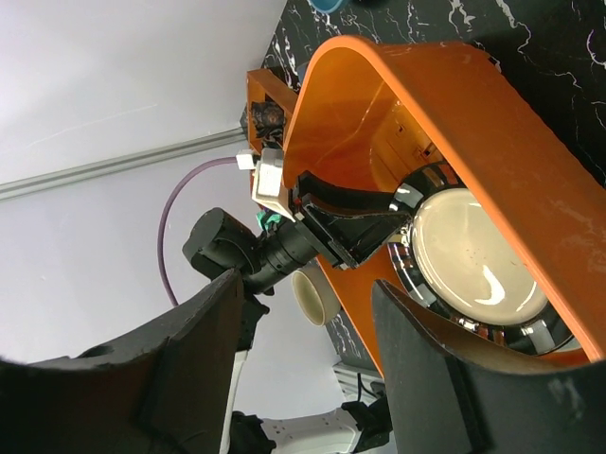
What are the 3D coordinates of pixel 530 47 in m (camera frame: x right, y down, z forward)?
(0.209, -0.172, 0.343)

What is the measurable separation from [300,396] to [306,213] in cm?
78.0

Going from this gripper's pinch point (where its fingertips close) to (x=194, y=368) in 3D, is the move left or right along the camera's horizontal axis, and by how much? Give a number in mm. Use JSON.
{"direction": "left", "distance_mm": 25}

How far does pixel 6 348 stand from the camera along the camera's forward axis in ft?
2.67

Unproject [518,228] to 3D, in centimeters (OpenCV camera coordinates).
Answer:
(13.4, -0.2, 23.4)

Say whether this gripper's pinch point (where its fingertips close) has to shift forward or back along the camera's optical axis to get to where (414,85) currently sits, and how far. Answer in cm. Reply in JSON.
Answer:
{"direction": "forward", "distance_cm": 13.0}

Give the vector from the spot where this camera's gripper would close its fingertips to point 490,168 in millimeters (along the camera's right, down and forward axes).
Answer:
(130, -63, 108)

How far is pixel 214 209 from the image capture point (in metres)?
0.41

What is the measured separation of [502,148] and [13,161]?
91.9 centimetres

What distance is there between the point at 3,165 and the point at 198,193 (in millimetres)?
424

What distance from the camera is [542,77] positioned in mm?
342

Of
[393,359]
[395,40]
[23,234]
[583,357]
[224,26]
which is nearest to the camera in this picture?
[393,359]

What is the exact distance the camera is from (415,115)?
26.8 centimetres

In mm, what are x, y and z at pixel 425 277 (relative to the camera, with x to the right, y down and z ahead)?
(148, 58, 463)

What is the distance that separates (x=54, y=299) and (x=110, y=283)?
12.2cm

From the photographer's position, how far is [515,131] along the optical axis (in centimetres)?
30.1

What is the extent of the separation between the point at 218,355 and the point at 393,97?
1.410 feet

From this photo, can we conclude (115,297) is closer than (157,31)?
No

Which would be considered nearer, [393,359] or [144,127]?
[393,359]

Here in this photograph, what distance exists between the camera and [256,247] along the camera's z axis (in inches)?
16.91

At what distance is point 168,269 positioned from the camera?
0.96 metres

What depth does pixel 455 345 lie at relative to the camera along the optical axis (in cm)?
7.5

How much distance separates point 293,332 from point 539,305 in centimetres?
75.8

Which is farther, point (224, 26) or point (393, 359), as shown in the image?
point (224, 26)

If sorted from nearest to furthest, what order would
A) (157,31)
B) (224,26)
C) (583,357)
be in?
(583,357) → (157,31) → (224,26)

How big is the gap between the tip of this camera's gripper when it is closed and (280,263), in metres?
0.28

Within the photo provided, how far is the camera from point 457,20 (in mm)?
395
